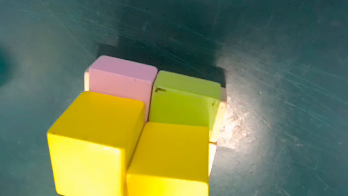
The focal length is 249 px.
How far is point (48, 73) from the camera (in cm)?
15.3
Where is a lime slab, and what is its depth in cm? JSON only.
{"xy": [184, 101], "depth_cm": 10.9}
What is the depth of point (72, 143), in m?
0.091
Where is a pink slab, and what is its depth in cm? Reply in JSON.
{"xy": [123, 78], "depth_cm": 11.0}
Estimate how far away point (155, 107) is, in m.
0.113
